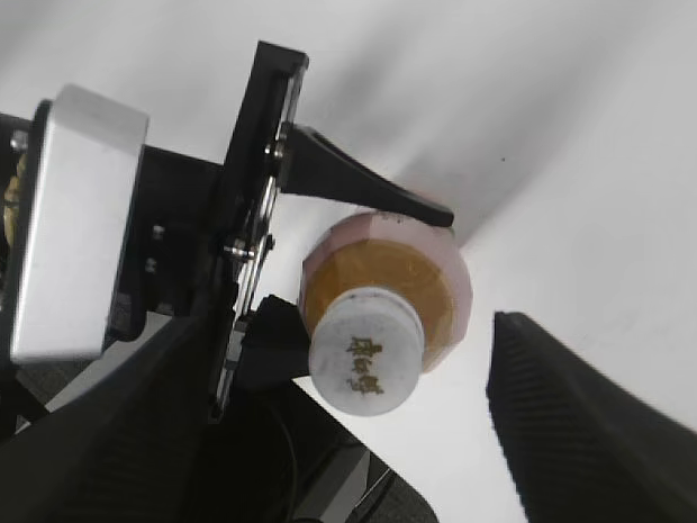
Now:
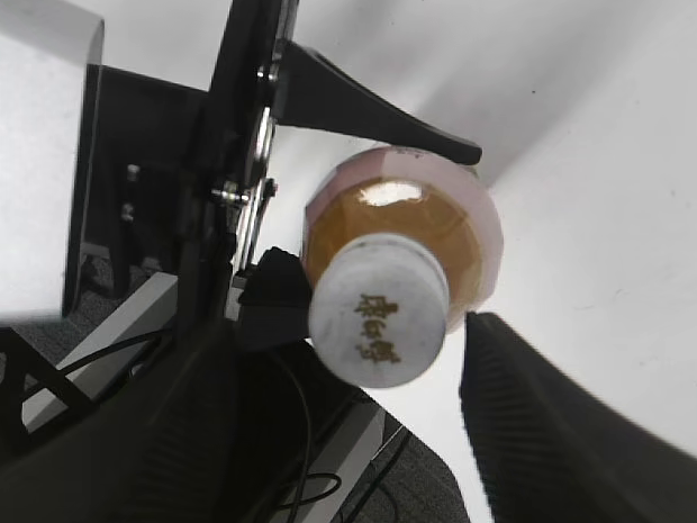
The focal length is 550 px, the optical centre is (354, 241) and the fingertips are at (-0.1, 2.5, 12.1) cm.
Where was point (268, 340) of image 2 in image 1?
[264, 381]
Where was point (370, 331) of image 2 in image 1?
[359, 367]
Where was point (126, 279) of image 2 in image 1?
[142, 322]
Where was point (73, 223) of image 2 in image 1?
[117, 277]
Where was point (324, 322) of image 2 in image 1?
[321, 360]
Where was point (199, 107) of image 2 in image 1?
[215, 178]
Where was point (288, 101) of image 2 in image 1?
[291, 175]
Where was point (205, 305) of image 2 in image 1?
[209, 346]
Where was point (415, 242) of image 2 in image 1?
[396, 294]
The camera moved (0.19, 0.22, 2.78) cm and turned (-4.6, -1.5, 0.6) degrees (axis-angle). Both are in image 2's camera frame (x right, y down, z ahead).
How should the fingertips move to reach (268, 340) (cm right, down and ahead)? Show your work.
Match in image 1: (264, 381)
Lens distortion: small, but the point shifts too little to triangulate reliably
Depth by eye ≈ 18.5 cm
Right of the camera = (x − centre x) × depth / focal length = (268 − 354) × 18.5 / 550 = -2.9 cm
Down from the camera = (y − centre y) × depth / focal length = (340 − 241) × 18.5 / 550 = 3.3 cm
From the fingertips = (right, down, depth) − fingertips = (-2.9, 3.3, 18.5) − (-0.1, 2.5, 12.1) = (-2.8, 0.8, 6.4) cm
Would closing now pinch that exact spot? no
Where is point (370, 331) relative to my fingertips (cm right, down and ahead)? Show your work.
Match in image 1: (359, 367)
Lens distortion: small
With the camera's turn undone = (359, 367) rotated by (4.6, 1.5, -0.6) degrees = (374, 321)
Disparity in y = 321 − 331 = -10 px
Pixels from centre = 321 − 241 = 80 px
Depth = (focal length × move down − pixels from centre × move ahead) / disparity = (550 × 0.22 − 80 × 2.78) / (-10) = (121 − 222.4) / (-10) = -101.4 / (-10) = 10.1 cm
Right of the camera = (x − centre x) × depth / focal length = (370 − 354) × 10.1 / 550 = 0.3 cm
Down from the camera = (y − centre y) × depth / focal length = (331 − 241) × 10.1 / 550 = 1.7 cm
From the fingertips = (right, down, depth) − fingertips = (0.3, 1.7, 10.1) − (-0.1, 2.5, 12.1) = (0.4, -0.8, -2.0) cm
Would closing now pinch that exact spot? maybe
